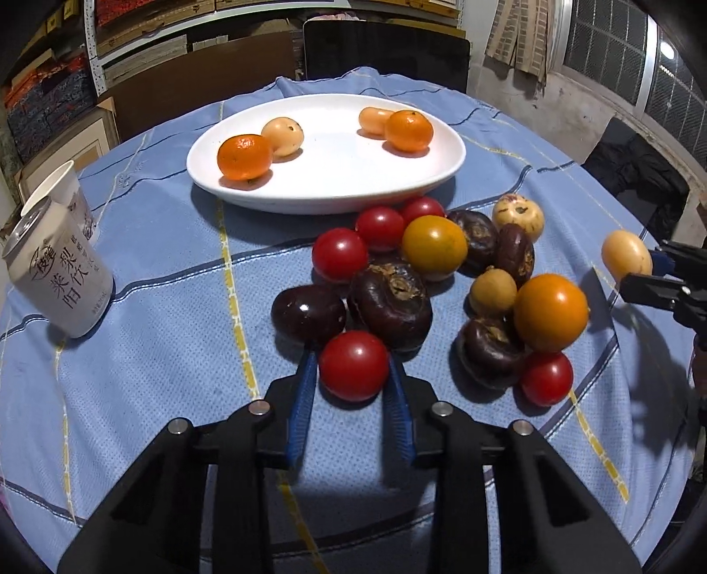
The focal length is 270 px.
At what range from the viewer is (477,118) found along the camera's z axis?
0.318 m

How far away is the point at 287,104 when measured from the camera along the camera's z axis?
0.277 meters

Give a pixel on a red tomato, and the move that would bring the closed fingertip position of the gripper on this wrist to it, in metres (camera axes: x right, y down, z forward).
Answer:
(354, 365), offset (0.002, -0.006, -0.030)

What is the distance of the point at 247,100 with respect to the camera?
387 millimetres

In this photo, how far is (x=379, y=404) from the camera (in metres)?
0.116

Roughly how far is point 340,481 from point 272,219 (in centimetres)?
16.7

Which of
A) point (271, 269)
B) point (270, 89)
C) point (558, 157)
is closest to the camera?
point (271, 269)

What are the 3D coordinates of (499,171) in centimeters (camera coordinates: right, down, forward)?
(16.7, -13.4, 24.9)

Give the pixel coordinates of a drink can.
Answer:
(60, 273)

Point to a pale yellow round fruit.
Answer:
[626, 255]

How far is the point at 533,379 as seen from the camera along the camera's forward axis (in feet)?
0.341

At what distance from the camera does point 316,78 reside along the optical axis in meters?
0.917

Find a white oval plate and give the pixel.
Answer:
(327, 194)

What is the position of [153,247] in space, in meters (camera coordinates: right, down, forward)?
(-0.152, -0.033, 0.168)

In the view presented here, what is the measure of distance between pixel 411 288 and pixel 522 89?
1.663 meters

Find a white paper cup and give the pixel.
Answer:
[71,194]

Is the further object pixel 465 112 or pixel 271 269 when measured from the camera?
pixel 465 112

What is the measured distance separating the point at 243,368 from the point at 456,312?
0.118 m

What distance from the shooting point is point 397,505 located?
0.291 feet

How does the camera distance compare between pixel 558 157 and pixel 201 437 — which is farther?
pixel 558 157

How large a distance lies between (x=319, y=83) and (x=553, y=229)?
0.505 m

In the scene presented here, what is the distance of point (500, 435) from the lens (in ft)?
0.217
